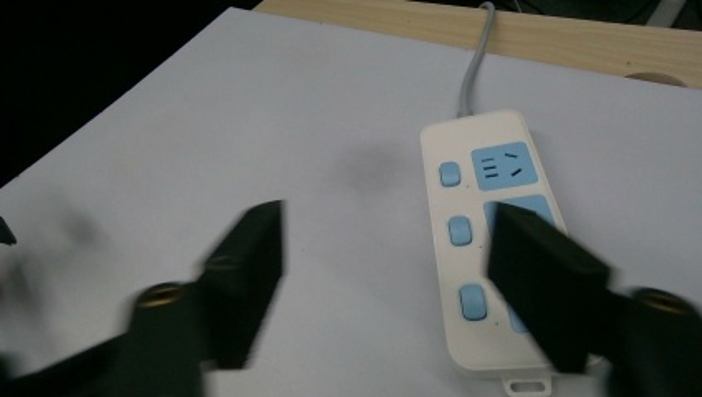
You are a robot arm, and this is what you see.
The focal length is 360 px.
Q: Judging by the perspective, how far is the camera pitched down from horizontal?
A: 52 deg.
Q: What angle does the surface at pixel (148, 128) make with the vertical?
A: 90 deg.
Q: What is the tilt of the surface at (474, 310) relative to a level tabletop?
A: 1 deg.
